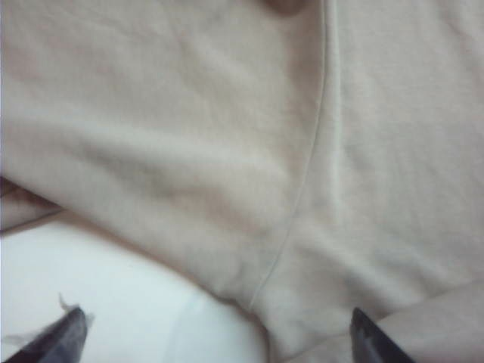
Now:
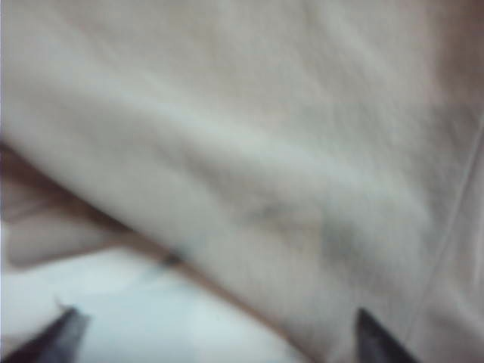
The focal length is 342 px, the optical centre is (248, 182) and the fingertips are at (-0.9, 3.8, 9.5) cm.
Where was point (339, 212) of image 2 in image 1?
[210, 178]
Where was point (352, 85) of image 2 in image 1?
[222, 91]
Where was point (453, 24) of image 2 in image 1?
[299, 37]
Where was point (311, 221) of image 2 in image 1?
[188, 187]
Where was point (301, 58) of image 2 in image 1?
[180, 77]
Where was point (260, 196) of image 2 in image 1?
[146, 173]
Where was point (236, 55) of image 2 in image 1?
[130, 82]
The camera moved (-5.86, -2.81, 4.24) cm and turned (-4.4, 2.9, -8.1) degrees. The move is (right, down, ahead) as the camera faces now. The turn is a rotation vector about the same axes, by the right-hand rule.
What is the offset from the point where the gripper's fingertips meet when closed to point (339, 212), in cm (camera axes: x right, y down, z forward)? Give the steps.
In image 1: (210, 178)
Lens distortion: small
Corrected for the turn = (210, 178) rotated by (4.4, -2.9, 8.1) degrees = (195, 145)
Parallax in x = 195 - 339 = -144 px
Pixels from centre = 195 - 248 = -53 px
Depth = (focal length * move right - pixels from centre * move ahead) / parallax = (342 * (-5.86) - (-53) * 4.24) / (-144) = (-2004.12 - (-224.72)) / (-144) = -1779.4 / (-144) = 12.4 cm
Right of the camera = (x - centre x) * depth / focal length = (339 - 248) * 12.4 / 342 = 3.3 cm
Down from the camera = (y - centre y) * depth / focal length = (212 - 182) * 12.4 / 342 = 1.1 cm
From the fingertips = (right, down, depth) - fingertips = (3.3, 1.1, 12.4) - (-0.9, 3.8, 9.5) = (4.2, -2.7, 2.9) cm
If I closed now, would that point be between the fingertips? no
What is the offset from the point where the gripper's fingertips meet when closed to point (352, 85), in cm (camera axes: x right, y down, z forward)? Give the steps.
In image 1: (222, 91)
Lens distortion: small
Corrected for the turn = (222, 91) rotated by (4.4, -2.9, 8.1) degrees = (219, 58)
Parallax in x = 219 - 352 = -133 px
Pixels from centre = 219 - 248 = -29 px
Depth = (focal length * move right - pixels from centre * move ahead) / parallax = (342 * (-5.86) - (-29) * 4.24) / (-133) = (-2004.12 - (-122.96)) / (-133) = -1881.16 / (-133) = 14.1 cm
Right of the camera = (x - centre x) * depth / focal length = (352 - 248) * 14.1 / 342 = 4.3 cm
Down from the camera = (y - centre y) * depth / focal length = (85 - 182) * 14.1 / 342 = -4.0 cm
From the fingertips = (right, down, depth) - fingertips = (4.3, -4.0, 14.1) - (-0.9, 3.8, 9.5) = (5.2, -7.8, 4.6) cm
If I closed now, would that point be between the fingertips? no
